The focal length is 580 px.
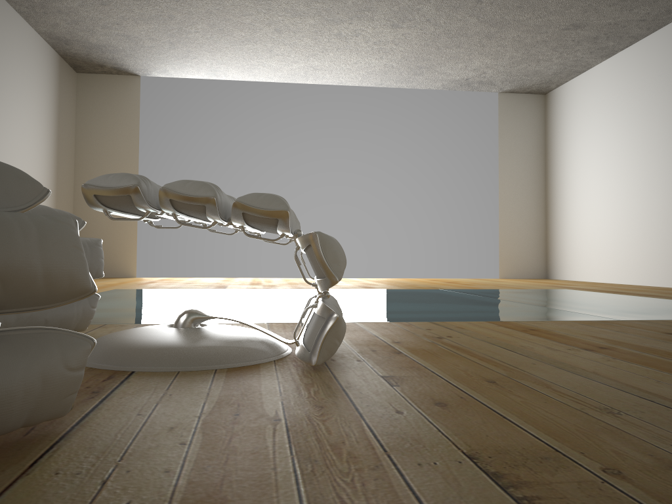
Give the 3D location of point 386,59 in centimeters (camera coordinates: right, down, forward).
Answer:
(55, -193, 643)

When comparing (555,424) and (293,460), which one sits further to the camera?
(555,424)

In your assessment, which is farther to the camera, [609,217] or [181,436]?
[609,217]

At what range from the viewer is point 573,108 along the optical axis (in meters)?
7.06

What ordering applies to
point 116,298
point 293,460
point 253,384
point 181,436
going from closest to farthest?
point 293,460 < point 181,436 < point 253,384 < point 116,298

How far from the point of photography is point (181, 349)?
1296mm

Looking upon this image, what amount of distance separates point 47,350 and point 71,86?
688 centimetres

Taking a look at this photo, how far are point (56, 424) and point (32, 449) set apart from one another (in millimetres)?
111

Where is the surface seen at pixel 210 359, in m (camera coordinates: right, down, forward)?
(-0.28, 0.28, 1.28)

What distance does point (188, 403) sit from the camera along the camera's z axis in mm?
963

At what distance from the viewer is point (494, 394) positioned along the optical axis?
105 cm

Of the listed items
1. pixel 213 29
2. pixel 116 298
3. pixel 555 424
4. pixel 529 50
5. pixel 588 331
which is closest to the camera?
pixel 555 424

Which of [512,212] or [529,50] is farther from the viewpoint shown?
[512,212]

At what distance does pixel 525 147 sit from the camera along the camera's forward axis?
769 cm

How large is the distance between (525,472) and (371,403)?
1.15ft

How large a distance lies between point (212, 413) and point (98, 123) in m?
6.83

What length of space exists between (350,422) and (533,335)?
1181 millimetres

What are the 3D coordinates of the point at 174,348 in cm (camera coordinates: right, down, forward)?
(-36, 25, 130)

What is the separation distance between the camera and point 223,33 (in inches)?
226

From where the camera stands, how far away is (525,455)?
0.72m

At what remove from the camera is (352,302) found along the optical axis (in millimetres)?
3254

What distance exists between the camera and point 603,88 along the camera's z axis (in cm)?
644

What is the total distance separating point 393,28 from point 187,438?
17.5 feet
